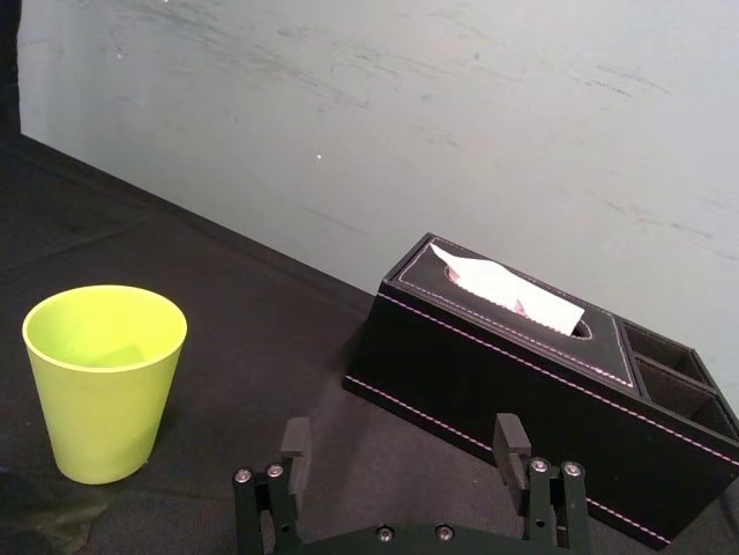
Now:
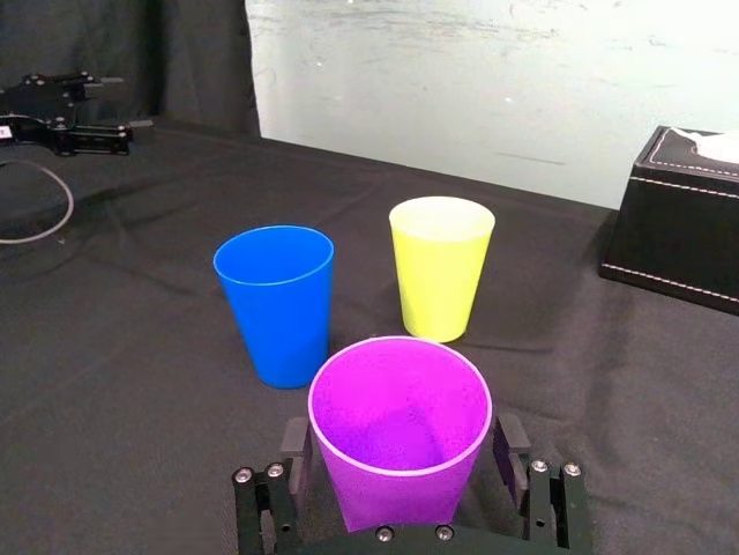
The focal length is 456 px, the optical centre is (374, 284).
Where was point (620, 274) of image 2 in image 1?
[362, 389]
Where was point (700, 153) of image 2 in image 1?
[450, 276]
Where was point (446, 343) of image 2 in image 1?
[106, 486]
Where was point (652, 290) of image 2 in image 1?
[391, 412]
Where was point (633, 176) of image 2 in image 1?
[381, 292]
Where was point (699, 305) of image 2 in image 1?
[429, 434]
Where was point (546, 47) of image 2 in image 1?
[360, 116]
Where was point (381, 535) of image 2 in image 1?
on the gripper
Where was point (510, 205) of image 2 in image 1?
[279, 280]
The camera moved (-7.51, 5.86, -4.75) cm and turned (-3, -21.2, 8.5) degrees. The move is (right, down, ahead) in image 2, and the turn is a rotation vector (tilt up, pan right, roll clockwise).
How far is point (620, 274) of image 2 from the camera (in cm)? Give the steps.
Same point in image 1: (362, 389)
Lens distortion: small
With the camera's turn undone = (362, 389) rotated by (3, 21.2, -8.5) degrees = (551, 358)
Parallax in y = 358 − 274 = 84 px
Pixels from centre = 358 − 284 = 74 px
Depth = (focal length × move down − pixels from centre × move ahead) / parallax = (456 × 5.86 − 74 × (-4.75)) / 84 = (2672.16 − (-351.5)) / 84 = 3023.66 / 84 = 36.0 cm
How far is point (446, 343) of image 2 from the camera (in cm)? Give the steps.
Same point in image 1: (106, 486)
Lens distortion: small
With the camera's turn undone = (106, 486) rotated by (3, 21.2, -8.5) degrees = (328, 457)
Parallax in x = 328 − 446 = -118 px
Pixels from centre = 328 − 374 = -46 px
Depth = (focal length × move right − pixels from centre × move ahead) / parallax = (456 × (-7.51) − (-46) × (-4.75)) / (-118) = (-3424.56 − 218.5) / (-118) = -3643.06 / (-118) = 30.9 cm
